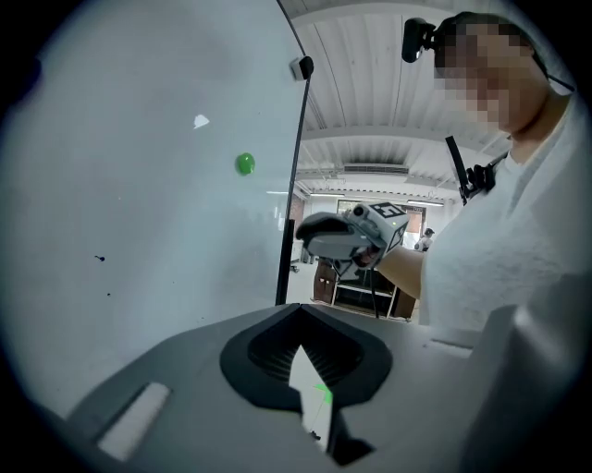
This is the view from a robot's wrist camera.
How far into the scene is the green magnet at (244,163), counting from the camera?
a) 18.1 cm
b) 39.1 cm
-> a
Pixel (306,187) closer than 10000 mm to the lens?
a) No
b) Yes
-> b
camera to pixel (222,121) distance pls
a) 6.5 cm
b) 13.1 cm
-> b
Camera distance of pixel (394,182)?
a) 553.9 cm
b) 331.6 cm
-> b
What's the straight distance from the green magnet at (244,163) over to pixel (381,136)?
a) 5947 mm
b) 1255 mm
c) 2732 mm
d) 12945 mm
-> c
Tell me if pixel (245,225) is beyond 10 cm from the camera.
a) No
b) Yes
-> b
